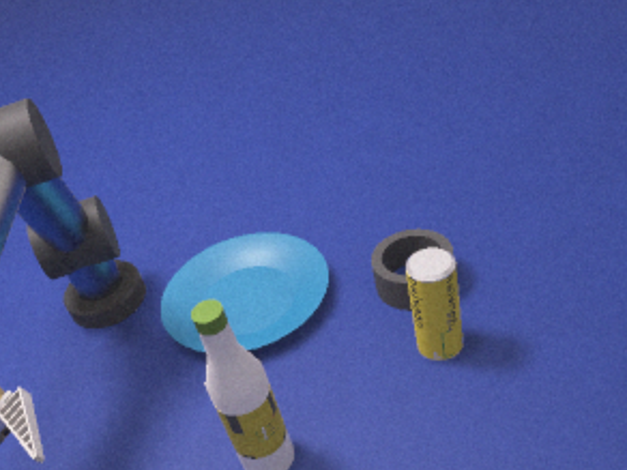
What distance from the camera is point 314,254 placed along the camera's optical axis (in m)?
1.026

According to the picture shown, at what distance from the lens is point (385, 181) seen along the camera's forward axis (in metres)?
1.163

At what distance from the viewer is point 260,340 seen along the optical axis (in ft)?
3.035

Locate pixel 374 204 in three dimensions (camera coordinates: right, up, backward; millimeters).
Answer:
(89, 42, -1123)

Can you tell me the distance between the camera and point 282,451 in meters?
0.768

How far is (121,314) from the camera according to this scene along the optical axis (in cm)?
102.2

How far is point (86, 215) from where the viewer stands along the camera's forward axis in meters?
0.958

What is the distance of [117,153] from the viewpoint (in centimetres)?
141.2

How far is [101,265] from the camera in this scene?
3.292 ft

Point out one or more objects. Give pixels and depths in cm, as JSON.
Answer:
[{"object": "can", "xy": [434, 303], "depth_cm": 80.2}, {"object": "bottle", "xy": [243, 395], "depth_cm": 69.6}, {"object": "plate", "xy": [250, 288], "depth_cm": 102.6}]
